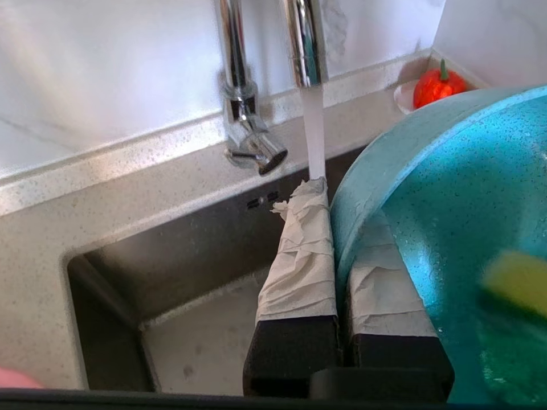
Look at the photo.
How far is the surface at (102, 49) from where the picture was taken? 39 centimeters
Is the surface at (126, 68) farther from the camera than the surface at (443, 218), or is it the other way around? the surface at (126, 68)
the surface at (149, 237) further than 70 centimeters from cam no
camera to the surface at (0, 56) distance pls 36 centimeters
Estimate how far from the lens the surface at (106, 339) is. 44 centimeters
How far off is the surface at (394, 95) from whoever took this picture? 59 centimeters
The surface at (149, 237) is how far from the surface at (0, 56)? 24 centimeters
